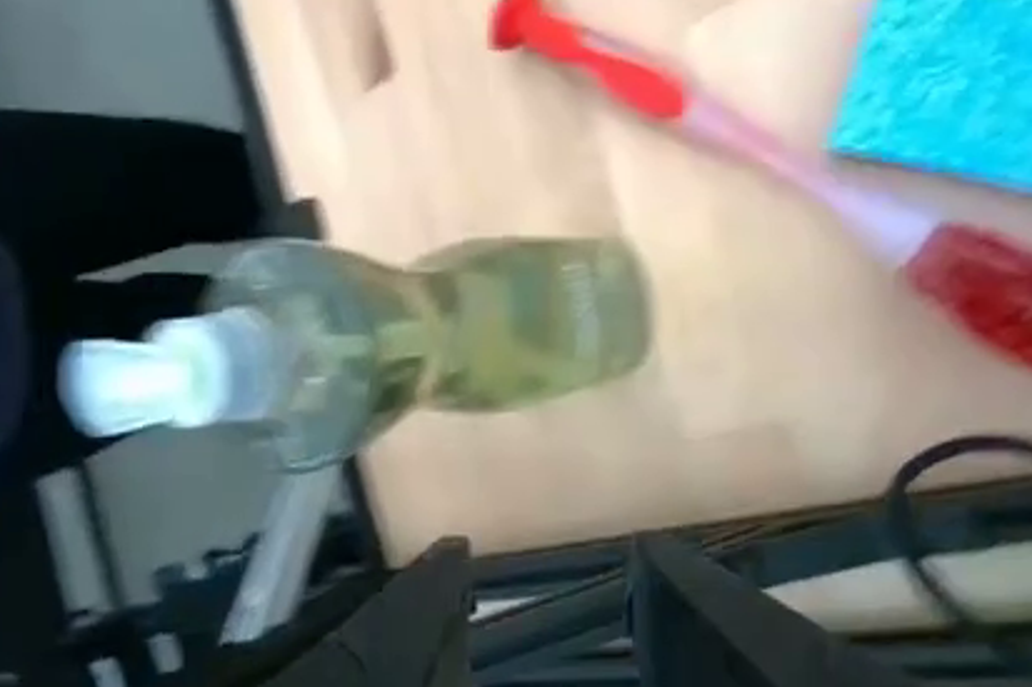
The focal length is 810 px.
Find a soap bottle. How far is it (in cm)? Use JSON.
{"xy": [343, 338], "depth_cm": 20.3}
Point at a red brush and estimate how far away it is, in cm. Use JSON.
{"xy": [1030, 306], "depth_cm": 24.4}
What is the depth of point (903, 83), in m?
0.28
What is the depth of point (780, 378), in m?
0.33
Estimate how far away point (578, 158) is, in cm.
36.1
